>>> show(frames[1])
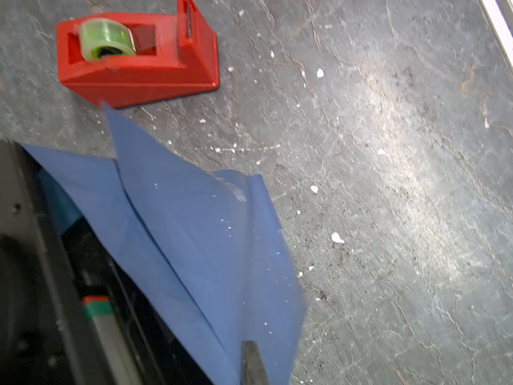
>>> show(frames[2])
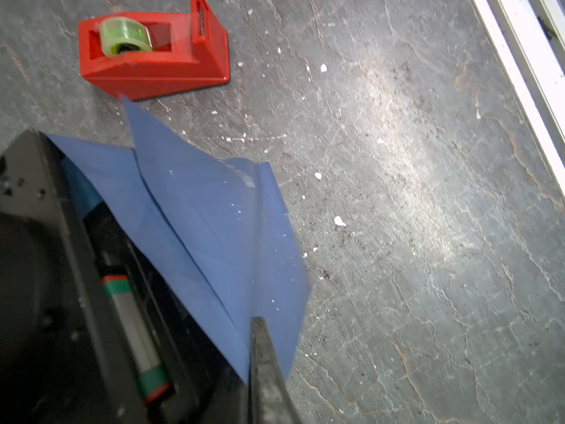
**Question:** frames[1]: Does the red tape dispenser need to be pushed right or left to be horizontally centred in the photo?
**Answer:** right

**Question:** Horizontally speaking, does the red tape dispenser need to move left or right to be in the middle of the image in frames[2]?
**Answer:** right

